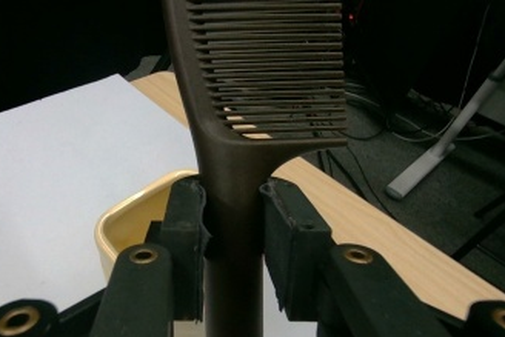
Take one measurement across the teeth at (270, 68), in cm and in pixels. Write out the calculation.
Physical span ≈ 4.0 cm
Edges: (202, 70), (342, 66)
Span in pixels = √((342 - 202)² + (70 - 66)²) = 140 px
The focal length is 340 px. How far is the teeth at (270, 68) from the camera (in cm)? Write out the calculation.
Depth = focal length × physical span / span in pixels = 340 × 4.0 / 140 = 9.7 cm
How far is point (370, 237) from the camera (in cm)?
35.8
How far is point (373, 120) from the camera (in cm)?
161.8
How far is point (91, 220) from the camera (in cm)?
32.2
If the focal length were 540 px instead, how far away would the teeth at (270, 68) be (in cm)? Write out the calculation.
Depth = focal length × physical span / span in pixels = 540 × 4.0 / 140 = 15.4 cm
